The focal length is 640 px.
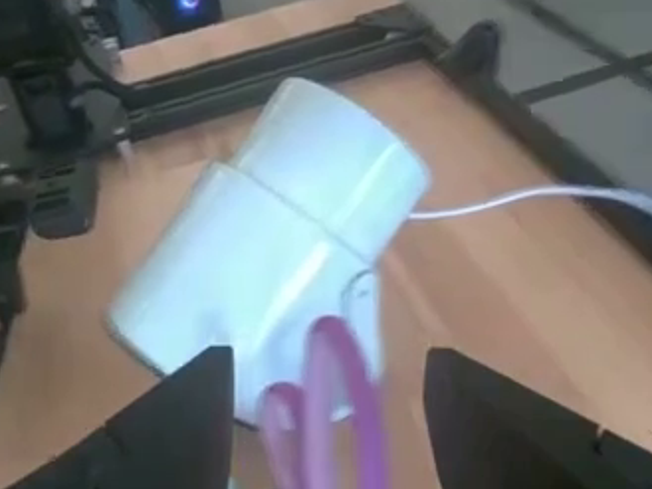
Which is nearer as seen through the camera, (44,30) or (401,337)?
(401,337)

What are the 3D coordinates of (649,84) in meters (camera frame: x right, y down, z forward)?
(0.906, -0.450, 1.909)

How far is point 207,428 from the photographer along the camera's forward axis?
0.08m

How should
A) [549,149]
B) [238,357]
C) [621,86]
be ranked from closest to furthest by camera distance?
[238,357], [549,149], [621,86]

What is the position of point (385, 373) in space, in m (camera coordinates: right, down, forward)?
(0.035, 0.079, 0.394)

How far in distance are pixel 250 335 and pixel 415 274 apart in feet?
0.61

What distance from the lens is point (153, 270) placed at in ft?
0.97

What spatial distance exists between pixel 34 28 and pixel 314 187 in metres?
0.33

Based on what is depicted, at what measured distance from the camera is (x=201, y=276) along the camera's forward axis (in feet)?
0.95

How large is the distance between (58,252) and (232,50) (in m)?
0.31

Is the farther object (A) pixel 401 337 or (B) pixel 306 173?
(A) pixel 401 337

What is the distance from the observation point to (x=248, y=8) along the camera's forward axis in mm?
2514

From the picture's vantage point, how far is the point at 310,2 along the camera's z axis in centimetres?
75.6

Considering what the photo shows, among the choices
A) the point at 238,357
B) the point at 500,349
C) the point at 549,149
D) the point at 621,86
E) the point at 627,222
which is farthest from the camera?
the point at 621,86

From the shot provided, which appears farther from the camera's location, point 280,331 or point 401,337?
point 401,337

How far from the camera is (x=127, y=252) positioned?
495 millimetres

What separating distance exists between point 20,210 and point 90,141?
21.0cm

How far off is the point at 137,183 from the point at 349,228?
1.034 feet

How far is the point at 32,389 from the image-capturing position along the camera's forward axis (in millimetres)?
404

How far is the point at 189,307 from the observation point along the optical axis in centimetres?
28.8

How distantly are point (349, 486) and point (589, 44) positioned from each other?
6.772ft

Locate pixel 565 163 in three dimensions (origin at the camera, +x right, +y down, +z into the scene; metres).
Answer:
(0.178, -0.060, 0.499)

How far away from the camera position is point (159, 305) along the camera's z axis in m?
0.29
